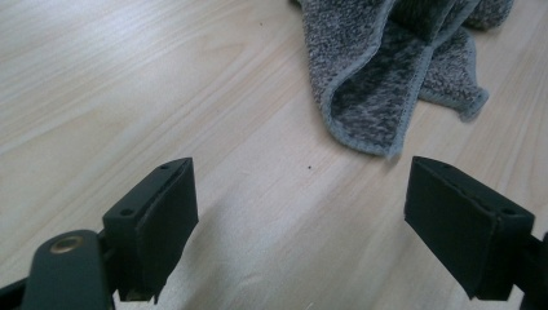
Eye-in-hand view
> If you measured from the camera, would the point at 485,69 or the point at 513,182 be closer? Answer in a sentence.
Depth-wise, of the point at 485,69 and the point at 513,182, the nearer is the point at 513,182.
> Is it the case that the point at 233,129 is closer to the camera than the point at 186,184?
No.
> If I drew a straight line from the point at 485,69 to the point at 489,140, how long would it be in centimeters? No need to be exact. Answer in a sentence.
The distance of the point at 485,69 from the point at 489,140 is about 5 centimetres.
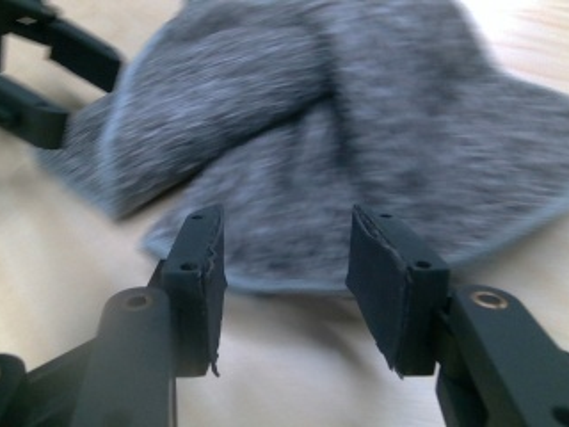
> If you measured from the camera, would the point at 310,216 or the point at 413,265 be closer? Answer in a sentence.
Depth-wise, of the point at 310,216 and the point at 413,265, the nearer is the point at 413,265.
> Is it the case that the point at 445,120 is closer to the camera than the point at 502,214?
No.
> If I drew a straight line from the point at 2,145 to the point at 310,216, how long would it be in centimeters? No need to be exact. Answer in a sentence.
The distance of the point at 2,145 from the point at 310,216 is about 19 centimetres.
